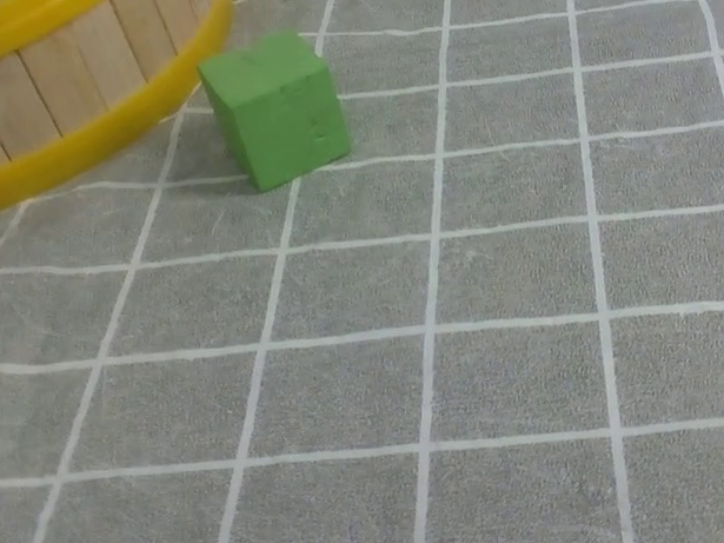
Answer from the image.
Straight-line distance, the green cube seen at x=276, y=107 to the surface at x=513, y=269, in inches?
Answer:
Approx. 3.7 in
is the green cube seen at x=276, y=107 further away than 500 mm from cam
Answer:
Nope
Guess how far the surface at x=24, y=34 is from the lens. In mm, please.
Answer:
Approx. 361 mm
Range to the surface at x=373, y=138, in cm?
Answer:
Approx. 37.1 cm
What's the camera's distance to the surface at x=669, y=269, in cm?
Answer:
Approx. 29.8 cm
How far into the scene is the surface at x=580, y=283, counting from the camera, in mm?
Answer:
Approx. 301 mm
